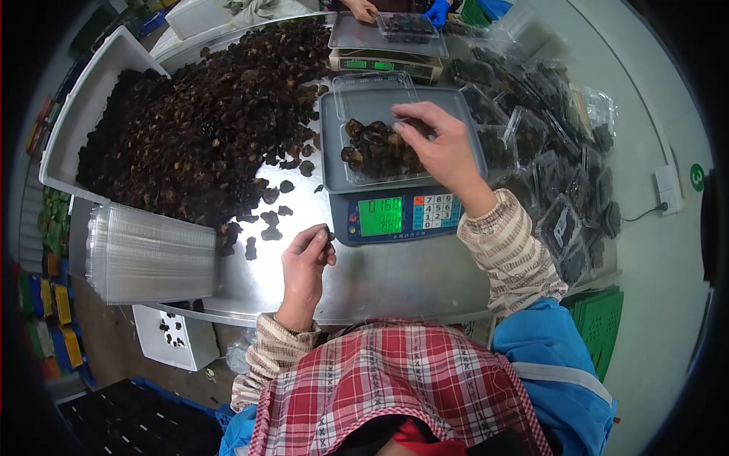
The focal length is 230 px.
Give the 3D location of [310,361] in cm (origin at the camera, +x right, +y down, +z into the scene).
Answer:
(-6.4, 16.0, 24.3)

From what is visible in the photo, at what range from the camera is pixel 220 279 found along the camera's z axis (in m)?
0.523

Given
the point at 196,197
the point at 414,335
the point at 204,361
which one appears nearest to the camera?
the point at 414,335

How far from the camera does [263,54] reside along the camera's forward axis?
0.526m

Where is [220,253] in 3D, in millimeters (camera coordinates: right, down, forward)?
(-375, 66, 529)

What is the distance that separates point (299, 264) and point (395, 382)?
20.8 centimetres

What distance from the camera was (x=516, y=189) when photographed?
1.818 feet

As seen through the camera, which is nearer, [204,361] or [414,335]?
[414,335]

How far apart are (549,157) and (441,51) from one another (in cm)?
43.6

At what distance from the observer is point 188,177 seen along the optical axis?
456mm

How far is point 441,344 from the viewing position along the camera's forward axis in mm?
234

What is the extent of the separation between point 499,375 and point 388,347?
5.33 inches

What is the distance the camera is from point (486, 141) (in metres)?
0.520

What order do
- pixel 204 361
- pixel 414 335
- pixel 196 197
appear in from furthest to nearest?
pixel 204 361
pixel 196 197
pixel 414 335

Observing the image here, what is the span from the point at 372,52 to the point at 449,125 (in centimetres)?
50.1

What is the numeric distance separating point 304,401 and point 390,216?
386 millimetres

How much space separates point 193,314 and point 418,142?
0.649 metres

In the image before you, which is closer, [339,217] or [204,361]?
[339,217]

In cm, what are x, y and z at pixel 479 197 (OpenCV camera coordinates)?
(14.0, -3.7, 25.8)

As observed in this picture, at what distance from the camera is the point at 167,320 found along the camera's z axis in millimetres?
1114

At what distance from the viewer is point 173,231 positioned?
35.5cm

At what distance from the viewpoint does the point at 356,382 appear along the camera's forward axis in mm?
186

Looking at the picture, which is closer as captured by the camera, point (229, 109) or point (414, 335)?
point (414, 335)
